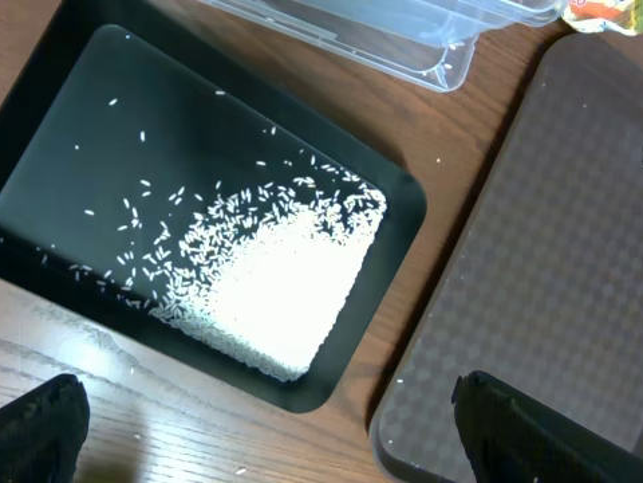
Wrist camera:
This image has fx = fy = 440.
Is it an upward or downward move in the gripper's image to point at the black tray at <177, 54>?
up
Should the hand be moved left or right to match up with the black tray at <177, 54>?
left
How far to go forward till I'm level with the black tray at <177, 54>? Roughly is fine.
approx. 262mm
